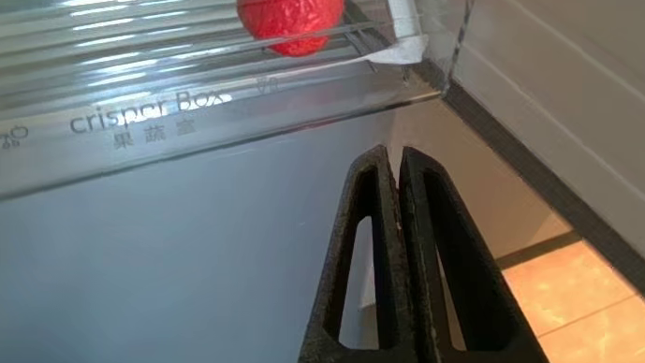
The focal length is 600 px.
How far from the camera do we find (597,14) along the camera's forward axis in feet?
1.146

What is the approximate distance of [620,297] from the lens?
1.356 metres

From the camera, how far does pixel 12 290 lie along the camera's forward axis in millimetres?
653

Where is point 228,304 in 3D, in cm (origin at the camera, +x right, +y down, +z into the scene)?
(-13.0, 17.1, 84.1)

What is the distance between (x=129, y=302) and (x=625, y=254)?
0.577m

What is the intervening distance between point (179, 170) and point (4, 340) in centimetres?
29.4

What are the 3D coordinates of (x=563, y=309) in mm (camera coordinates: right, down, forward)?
(538, 286, 1319)

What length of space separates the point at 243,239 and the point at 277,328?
237 millimetres

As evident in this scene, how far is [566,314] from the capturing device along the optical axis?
131.1 cm

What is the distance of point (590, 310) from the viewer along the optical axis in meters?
1.326

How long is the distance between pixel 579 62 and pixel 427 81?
140 millimetres

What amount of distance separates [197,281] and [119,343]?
138 millimetres

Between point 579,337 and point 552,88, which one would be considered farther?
point 579,337

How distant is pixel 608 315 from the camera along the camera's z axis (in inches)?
51.96

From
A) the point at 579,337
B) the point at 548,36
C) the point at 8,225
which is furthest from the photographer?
the point at 579,337

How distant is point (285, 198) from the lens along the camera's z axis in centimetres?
74.3

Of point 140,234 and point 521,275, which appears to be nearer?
point 140,234

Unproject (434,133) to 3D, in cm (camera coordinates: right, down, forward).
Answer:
(14.8, -6.3, 78.7)

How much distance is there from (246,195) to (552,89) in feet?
1.318

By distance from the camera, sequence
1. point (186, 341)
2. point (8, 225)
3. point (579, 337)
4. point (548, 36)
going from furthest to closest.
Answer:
point (579, 337)
point (186, 341)
point (8, 225)
point (548, 36)

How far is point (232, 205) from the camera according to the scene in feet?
2.329

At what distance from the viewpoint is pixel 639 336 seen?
1.292 metres

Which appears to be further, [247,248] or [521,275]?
[521,275]
